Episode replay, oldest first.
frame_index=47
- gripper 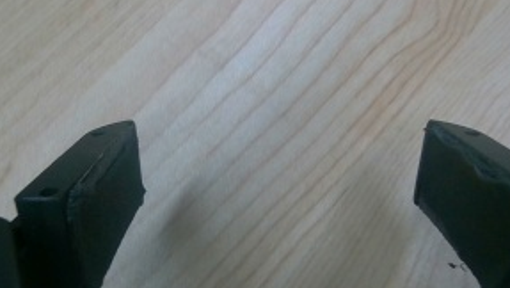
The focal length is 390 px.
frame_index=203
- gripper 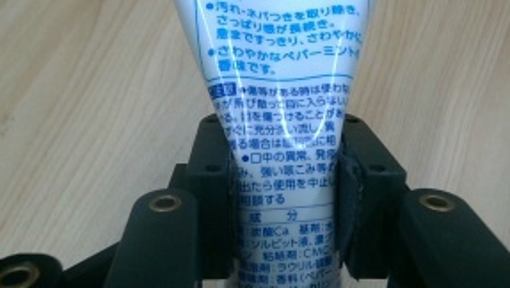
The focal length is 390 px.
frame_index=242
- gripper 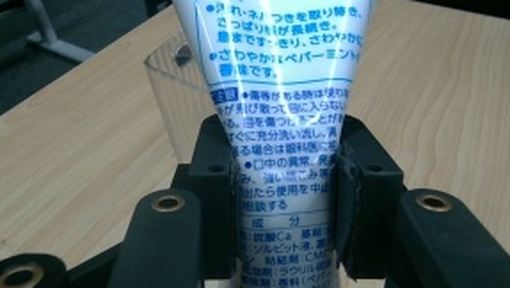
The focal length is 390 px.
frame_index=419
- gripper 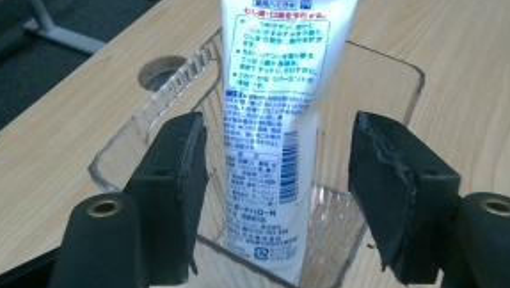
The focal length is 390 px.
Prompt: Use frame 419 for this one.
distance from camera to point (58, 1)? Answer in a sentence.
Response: It's about 178.2 centimeters away.

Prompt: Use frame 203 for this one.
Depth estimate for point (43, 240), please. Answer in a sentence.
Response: Point (43, 240) sits about 17.3 centimeters away.

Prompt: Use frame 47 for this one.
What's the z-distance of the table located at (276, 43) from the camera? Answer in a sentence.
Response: The depth is 13.1 centimeters.

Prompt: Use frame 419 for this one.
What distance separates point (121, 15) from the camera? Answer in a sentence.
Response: That's 164.6 centimeters.

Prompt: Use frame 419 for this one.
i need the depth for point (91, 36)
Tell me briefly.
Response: Roughly 156.6 centimeters.

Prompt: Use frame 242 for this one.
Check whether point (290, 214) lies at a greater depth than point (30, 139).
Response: no

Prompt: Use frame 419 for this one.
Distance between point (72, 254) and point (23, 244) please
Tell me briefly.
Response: Around 22.6 centimeters.

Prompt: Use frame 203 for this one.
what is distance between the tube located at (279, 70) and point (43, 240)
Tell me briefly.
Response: About 14.6 centimeters, straight-line.

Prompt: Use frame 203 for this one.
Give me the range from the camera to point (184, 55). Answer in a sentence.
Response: It's roughly 21.0 centimeters from the lens.

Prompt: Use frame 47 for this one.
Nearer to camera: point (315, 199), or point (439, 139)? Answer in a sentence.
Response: Point (439, 139) is closer.

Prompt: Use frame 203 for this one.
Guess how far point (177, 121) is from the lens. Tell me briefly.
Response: Depth: 19.3 centimeters.

